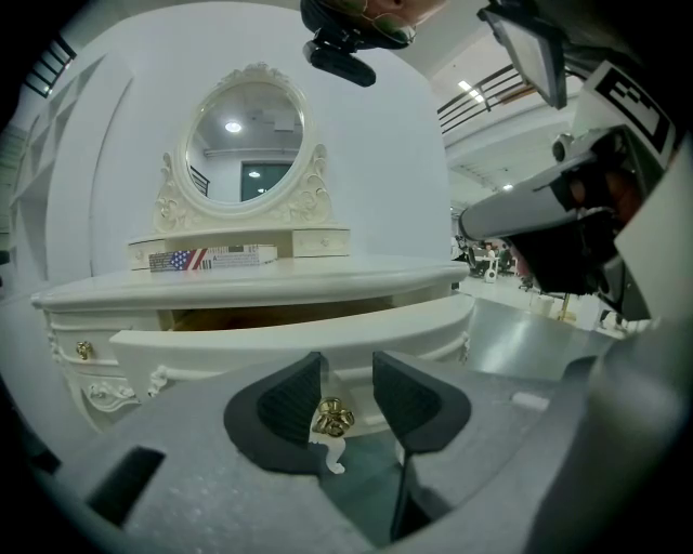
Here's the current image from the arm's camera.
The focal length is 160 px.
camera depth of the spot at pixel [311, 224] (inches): 21.4
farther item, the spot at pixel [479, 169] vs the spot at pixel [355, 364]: spot at pixel [479, 169]
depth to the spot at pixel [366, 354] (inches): 4.4
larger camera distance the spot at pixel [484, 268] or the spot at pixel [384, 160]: spot at pixel [484, 268]
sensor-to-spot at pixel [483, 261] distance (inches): 153.1
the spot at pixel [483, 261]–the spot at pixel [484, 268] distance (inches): 9.4
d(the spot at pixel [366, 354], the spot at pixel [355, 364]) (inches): 0.4
